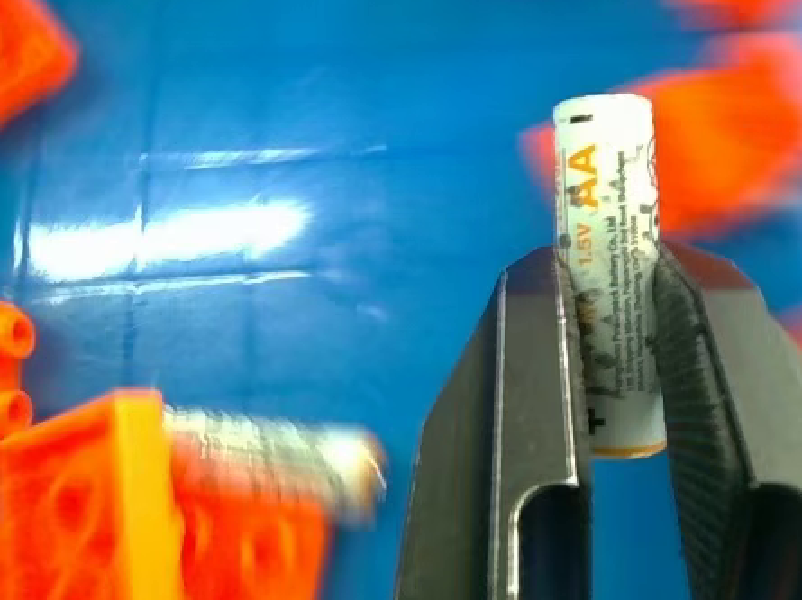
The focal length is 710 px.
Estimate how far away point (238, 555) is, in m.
0.12
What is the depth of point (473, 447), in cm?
6.4
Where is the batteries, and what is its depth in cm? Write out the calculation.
Location: (602, 161)
Edge pixels: (603, 94), (614, 456)
Apparent span = √((614 − 603)² + (456 − 94)²) = 362 px
Real span ≈ 4.7 cm
Depth = focal length × real span / apparent span = 710 × 4.7 / 362 = 9.2 cm
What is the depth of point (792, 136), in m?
0.15
